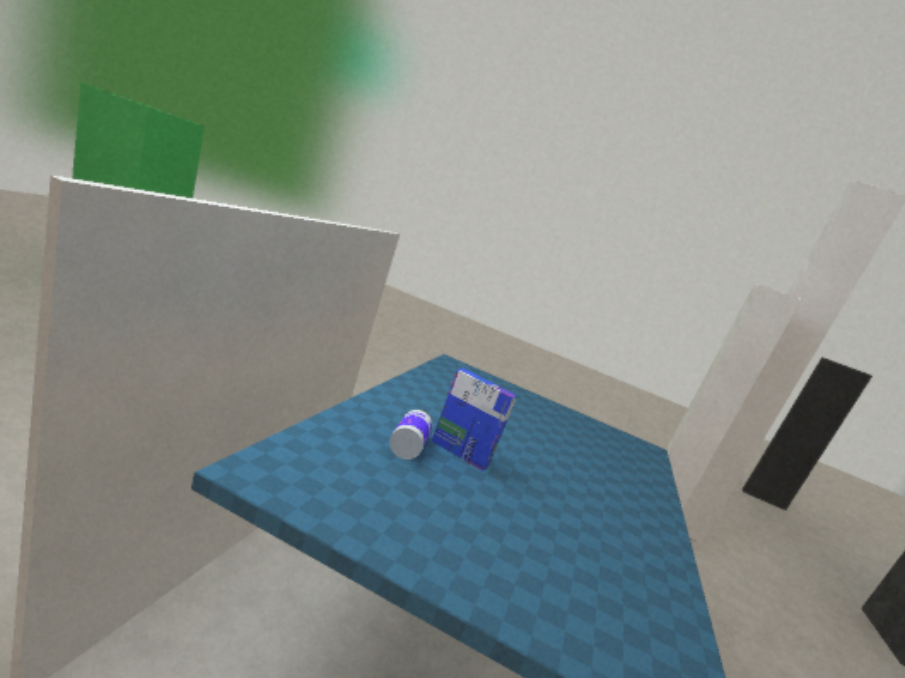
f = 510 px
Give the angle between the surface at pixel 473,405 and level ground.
90°
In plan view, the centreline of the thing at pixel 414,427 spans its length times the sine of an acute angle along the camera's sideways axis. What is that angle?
4°
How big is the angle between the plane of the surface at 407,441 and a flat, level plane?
89°
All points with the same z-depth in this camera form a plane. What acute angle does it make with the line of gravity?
13°
